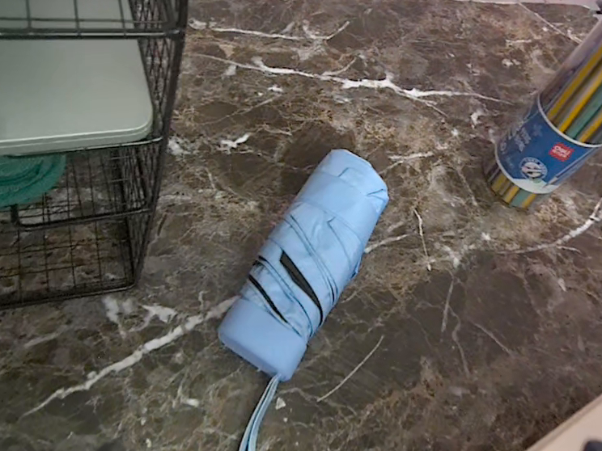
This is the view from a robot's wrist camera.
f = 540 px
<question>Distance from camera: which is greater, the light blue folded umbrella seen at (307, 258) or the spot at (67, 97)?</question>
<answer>I'd go with the light blue folded umbrella seen at (307, 258).</answer>
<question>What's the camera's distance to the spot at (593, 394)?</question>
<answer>The spot at (593, 394) sits about 426 mm away.</answer>
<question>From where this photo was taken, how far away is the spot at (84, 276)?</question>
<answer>About 366 mm from the camera.</answer>
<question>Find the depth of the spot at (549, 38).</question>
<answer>I'd estimate 639 mm.</answer>
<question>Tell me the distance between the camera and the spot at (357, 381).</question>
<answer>380 mm.</answer>
